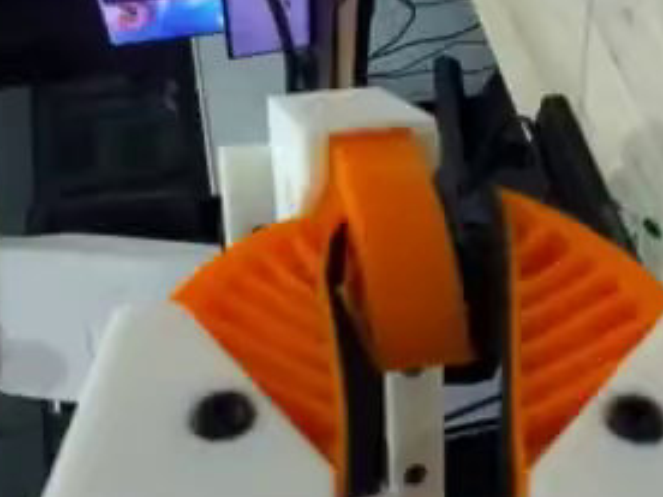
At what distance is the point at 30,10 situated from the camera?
3240mm

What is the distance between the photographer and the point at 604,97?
1.377ft

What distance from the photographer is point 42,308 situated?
12.23 inches

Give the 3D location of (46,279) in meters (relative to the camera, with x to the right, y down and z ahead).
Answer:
(-0.095, 0.010, 0.309)

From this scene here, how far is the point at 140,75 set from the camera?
11.357ft

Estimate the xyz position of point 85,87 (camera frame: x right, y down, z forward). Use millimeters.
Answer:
(-955, -635, 3504)

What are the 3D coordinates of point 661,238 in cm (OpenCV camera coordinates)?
(15.0, -0.4, 38.7)

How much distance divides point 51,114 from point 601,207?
10.915ft

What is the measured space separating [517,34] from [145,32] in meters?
2.246

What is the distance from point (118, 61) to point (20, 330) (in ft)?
10.537

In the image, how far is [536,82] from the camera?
19.78 inches

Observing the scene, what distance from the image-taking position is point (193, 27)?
262.0 cm

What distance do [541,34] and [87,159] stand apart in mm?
3167

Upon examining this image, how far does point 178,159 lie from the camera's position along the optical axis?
3485 mm

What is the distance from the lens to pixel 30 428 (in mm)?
3004

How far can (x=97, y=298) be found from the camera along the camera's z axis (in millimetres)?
306
